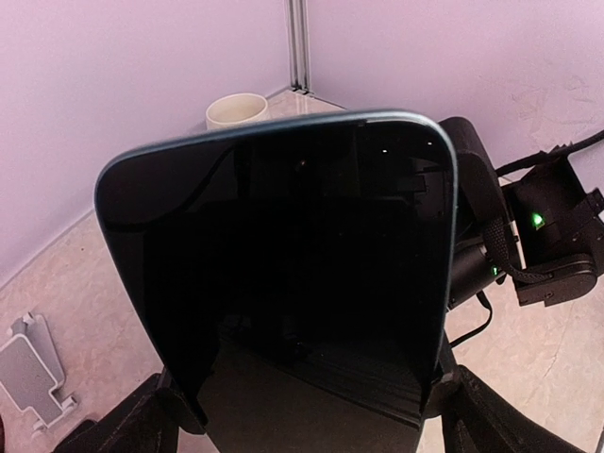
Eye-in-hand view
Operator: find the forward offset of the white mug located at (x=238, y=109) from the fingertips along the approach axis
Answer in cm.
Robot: About 43.7 centimeters, forward only.
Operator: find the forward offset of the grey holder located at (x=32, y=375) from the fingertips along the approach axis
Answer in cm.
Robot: About 8.5 centimeters, forward only.
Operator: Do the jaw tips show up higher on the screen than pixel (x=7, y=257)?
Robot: No.
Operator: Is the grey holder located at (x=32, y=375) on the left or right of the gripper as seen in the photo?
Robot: Left!
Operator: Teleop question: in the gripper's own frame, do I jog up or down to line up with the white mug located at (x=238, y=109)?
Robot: Move up.
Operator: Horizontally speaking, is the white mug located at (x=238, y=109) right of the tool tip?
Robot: no
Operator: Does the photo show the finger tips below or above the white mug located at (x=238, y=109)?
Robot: The finger tips appear below the white mug located at (x=238, y=109) in the photo.
